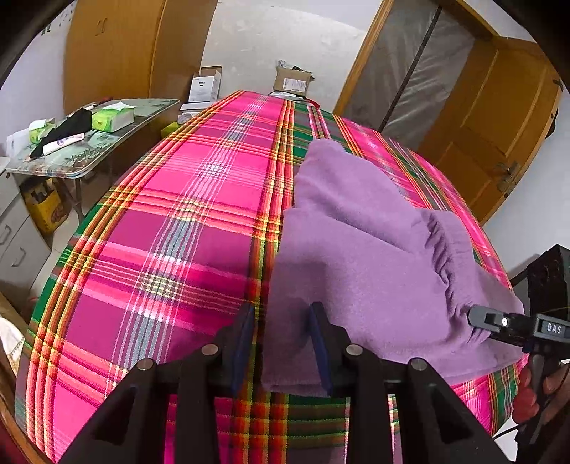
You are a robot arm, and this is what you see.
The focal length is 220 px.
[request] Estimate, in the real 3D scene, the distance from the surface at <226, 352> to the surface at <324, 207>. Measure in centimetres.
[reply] 12.4 cm
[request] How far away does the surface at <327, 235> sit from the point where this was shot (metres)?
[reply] 0.147 m
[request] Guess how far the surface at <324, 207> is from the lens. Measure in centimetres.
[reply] 16.1 cm
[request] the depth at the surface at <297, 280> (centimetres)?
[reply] 13.3 cm
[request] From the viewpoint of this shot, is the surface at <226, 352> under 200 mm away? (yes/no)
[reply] yes
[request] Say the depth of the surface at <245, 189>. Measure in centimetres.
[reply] 20.5 cm
